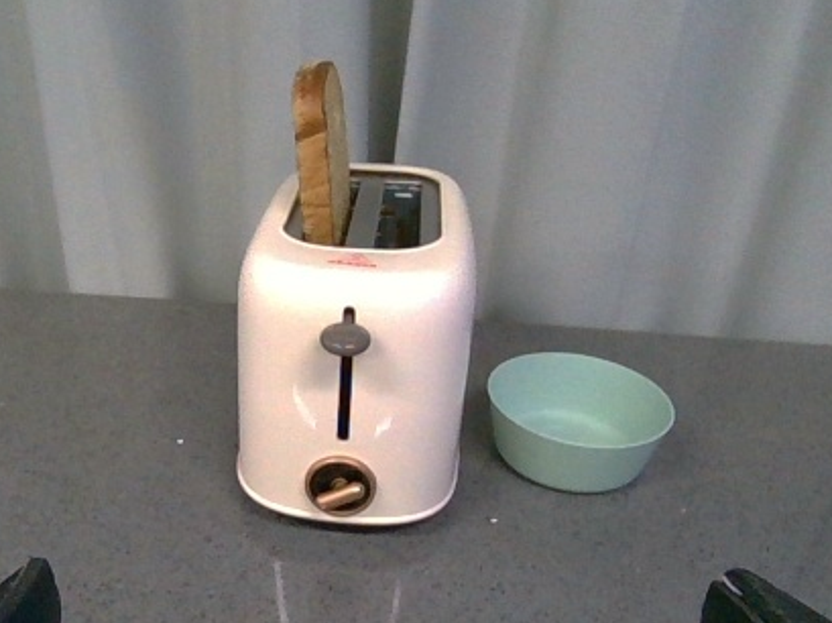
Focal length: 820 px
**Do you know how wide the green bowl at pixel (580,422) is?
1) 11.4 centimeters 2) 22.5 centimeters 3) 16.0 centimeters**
1) 11.4 centimeters

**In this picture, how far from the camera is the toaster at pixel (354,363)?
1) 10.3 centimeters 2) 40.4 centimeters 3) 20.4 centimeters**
2) 40.4 centimeters

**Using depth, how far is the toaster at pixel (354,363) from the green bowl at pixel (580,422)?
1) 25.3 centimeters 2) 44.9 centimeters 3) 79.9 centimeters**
1) 25.3 centimeters

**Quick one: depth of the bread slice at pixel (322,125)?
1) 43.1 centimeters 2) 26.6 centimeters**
1) 43.1 centimeters

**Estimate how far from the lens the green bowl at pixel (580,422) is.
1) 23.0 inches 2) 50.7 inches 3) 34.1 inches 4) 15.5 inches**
1) 23.0 inches

